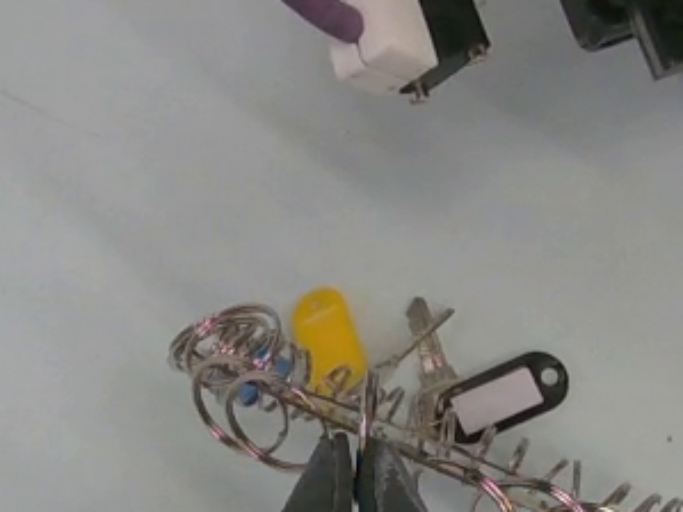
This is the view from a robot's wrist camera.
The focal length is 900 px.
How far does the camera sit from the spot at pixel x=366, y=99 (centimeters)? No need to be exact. 35
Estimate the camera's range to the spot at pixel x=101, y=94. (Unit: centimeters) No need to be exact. 38
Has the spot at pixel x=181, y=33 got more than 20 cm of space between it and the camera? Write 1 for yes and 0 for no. 1
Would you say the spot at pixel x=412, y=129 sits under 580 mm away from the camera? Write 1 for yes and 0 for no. 1
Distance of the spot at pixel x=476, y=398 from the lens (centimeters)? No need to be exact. 31
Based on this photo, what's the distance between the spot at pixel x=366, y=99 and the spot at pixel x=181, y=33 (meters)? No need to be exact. 0.08
